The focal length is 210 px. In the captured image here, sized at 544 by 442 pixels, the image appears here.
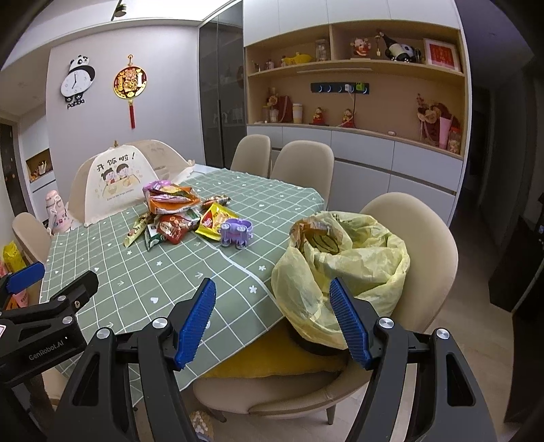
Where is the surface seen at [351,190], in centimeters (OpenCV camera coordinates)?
(50.7, -24.5, 127.3)

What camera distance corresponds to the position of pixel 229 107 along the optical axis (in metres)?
1.775

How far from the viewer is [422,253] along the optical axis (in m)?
0.309

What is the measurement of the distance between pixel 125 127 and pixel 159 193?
6.193ft

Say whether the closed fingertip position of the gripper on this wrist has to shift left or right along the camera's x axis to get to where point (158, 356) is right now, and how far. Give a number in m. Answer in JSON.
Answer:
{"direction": "left", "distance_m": 0.042}

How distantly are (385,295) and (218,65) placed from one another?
7.645ft

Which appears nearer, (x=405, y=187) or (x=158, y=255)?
(x=158, y=255)

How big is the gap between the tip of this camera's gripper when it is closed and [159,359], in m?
0.084

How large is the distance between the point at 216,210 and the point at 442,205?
1128 millimetres

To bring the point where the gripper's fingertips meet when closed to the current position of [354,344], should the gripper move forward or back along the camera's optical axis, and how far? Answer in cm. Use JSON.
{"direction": "back", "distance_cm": 5.3}

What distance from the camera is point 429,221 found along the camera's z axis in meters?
0.327

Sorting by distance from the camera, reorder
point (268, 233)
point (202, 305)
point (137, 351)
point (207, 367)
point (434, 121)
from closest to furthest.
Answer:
point (137, 351) < point (202, 305) < point (207, 367) < point (268, 233) < point (434, 121)

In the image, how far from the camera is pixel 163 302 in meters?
0.307

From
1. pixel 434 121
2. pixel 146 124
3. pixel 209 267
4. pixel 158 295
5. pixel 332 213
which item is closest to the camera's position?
pixel 158 295

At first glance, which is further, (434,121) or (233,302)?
(434,121)

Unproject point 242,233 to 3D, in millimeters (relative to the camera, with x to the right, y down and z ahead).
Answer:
(-62, 10, 432)

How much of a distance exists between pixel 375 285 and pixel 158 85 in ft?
8.269

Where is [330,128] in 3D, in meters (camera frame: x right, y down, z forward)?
(0.372, -0.639, 1.197)

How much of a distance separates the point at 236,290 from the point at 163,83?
241.2 centimetres

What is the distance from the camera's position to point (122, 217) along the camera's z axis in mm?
590

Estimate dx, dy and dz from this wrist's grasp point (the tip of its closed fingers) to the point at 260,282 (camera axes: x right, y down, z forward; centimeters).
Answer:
(-2.2, 5.7, 22.9)

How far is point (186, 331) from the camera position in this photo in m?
0.077

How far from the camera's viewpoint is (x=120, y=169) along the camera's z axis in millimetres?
645

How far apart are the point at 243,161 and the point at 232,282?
132.5 cm

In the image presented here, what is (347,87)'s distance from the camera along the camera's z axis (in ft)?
3.838

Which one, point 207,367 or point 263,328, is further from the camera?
point 263,328

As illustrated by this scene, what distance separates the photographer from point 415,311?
258 millimetres
